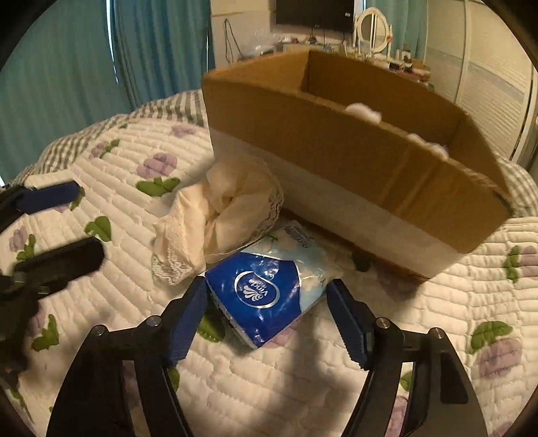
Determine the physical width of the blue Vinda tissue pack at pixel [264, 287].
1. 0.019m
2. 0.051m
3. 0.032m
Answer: 2. 0.051m
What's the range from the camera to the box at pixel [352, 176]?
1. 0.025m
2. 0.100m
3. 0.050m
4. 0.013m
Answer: 2. 0.100m
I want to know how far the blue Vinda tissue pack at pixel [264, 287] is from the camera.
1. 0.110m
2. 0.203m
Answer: 1. 0.110m
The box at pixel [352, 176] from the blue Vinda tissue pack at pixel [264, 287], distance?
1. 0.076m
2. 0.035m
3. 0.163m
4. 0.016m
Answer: 1. 0.076m
